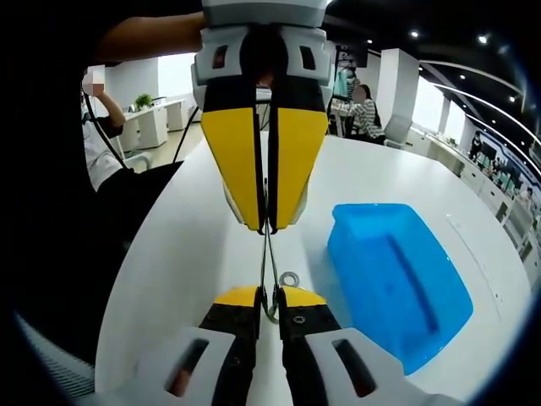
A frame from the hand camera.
Q: Estimate how far pixel (158, 153) lies from pixel (275, 356) in the physical scene. Give it in inches.
A: 119.3 in
Q: Estimate how far pixel (326, 156) lies from pixel (210, 244) in the physical scene. Give it in inches.
A: 14.0 in
Q: Estimate how far pixel (349, 79) lies from pixel (336, 139) in the physical scene. Give it in inches.
A: 55.1 in
